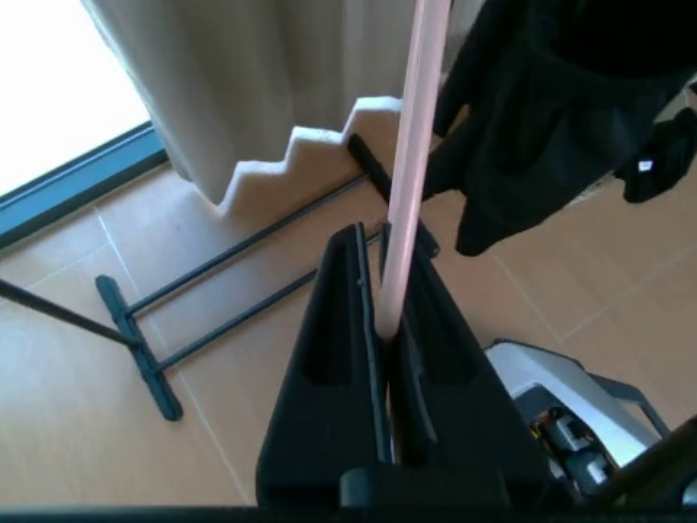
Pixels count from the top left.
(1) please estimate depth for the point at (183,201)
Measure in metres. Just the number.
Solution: 1.253
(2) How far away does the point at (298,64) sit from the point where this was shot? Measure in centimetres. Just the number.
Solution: 105.1
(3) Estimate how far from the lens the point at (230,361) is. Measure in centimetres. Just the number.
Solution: 112.8
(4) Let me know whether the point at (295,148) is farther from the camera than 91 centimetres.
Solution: yes
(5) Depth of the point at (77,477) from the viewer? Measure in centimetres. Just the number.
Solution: 103.4
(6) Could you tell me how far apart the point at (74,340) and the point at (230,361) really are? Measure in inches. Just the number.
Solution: 15.2
